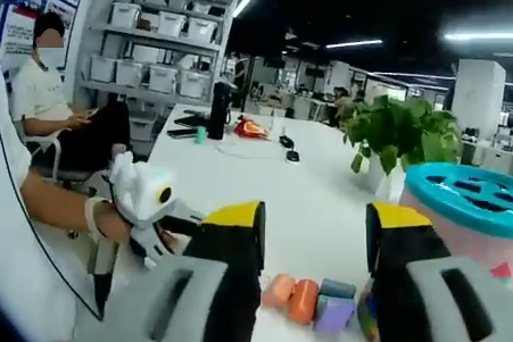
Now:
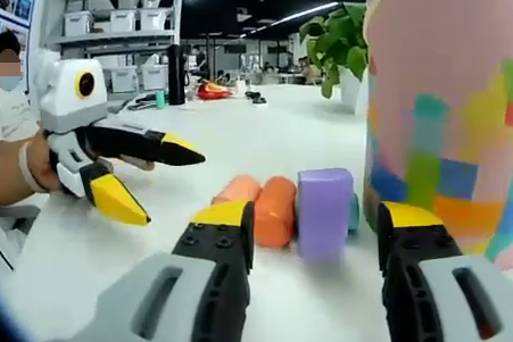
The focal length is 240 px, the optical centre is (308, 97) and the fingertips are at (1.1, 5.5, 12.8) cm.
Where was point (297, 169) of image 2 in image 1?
[320, 270]
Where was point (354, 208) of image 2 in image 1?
[352, 312]
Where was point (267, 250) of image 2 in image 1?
[294, 324]
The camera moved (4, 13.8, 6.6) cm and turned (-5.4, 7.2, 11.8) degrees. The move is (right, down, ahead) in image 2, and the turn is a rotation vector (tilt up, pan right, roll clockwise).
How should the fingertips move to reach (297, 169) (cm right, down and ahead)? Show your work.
Match in image 1: (320, 270)
Lens distortion: too large to triangulate
Depth ≈ 27.6 cm
Right of the camera ≈ -1.3 cm
Down from the camera ≈ 8.6 cm
From the fingertips = (right, down, depth) − fingertips = (-1.3, 8.6, 27.6) − (1.1, 5.5, 12.8) = (-2.4, 3.1, 14.8) cm
Between the fingers? no
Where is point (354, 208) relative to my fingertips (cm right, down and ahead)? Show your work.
Match in image 1: (352, 312)
Lens distortion: too large to triangulate
Depth ≈ 15.3 cm
Right of the camera ≈ 3.2 cm
Down from the camera ≈ 7.8 cm
From the fingertips = (right, down, depth) − fingertips = (3.2, 7.8, 15.3) − (1.1, 5.5, 12.8) = (2.1, 2.3, 2.5) cm
Between the fingers? no
